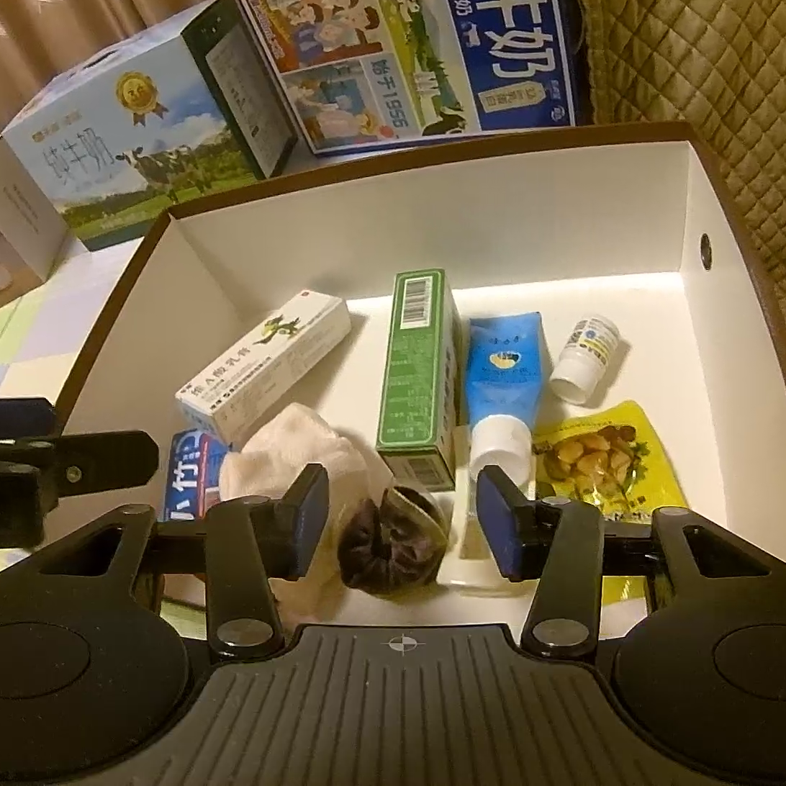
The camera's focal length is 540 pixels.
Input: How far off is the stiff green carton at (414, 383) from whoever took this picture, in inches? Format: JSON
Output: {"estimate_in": 10.6}
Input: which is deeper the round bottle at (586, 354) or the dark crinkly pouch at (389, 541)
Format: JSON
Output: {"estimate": "round bottle"}
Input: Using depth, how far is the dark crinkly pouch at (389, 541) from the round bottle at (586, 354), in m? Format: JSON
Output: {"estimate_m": 0.144}
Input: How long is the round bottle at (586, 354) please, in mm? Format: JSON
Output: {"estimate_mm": 53}
